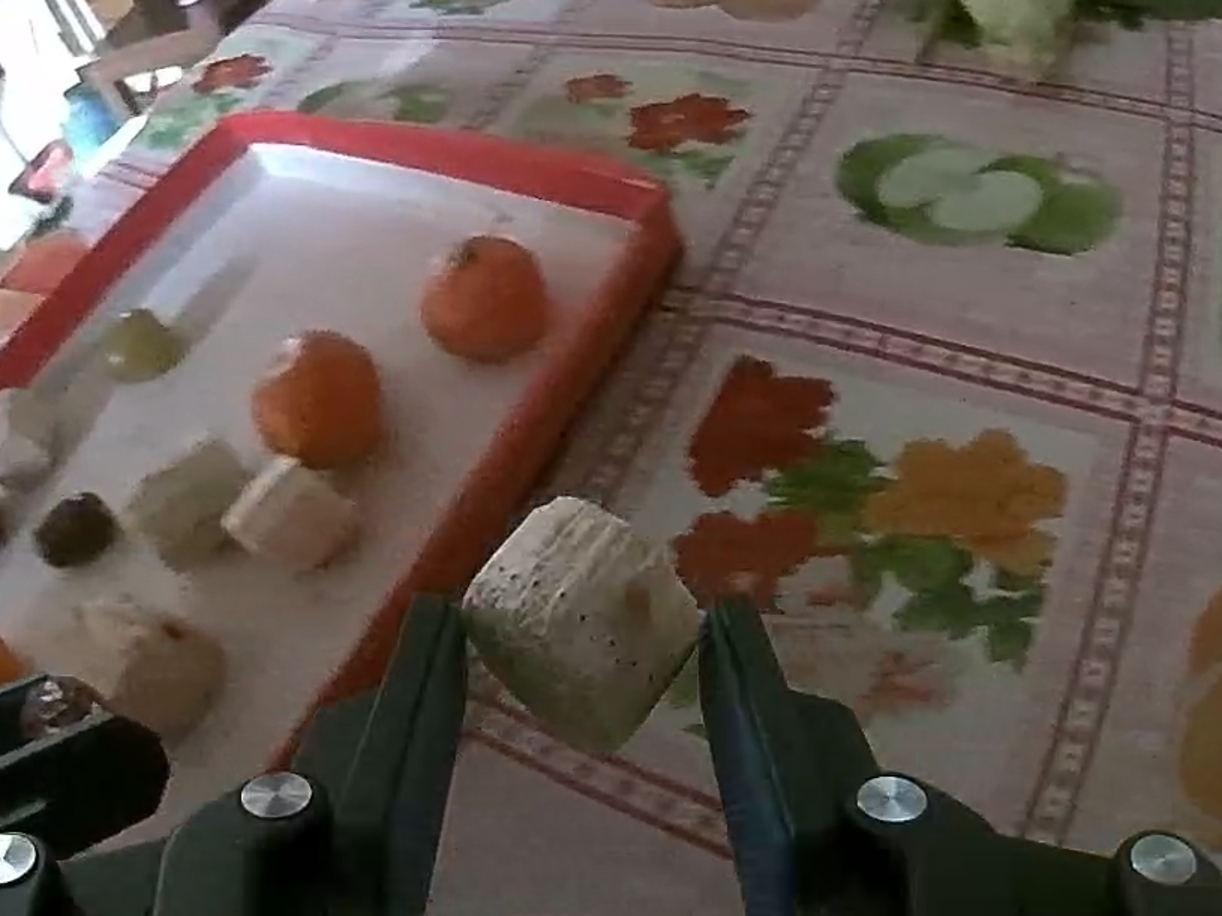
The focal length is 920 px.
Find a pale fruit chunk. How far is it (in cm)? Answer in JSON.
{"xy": [581, 613], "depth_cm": 10.7}
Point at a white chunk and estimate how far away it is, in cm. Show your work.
Pixel: (290, 511)
Edge pixels: (249, 485), (335, 554)
Apparent span = sqrt((335 - 249)^2 + (554 - 485)^2) = 110 px
Physical span: about 2.6 cm
Depth = focal length * physical span / apparent span = 920 * 2.6 / 110 = 21.7 cm
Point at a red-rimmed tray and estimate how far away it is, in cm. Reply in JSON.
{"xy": [281, 227], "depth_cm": 32.1}
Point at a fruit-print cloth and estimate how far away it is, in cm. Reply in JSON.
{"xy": [1147, 423], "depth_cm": 18.6}
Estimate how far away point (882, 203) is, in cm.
25.1
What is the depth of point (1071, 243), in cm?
22.3
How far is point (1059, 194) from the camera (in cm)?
23.5
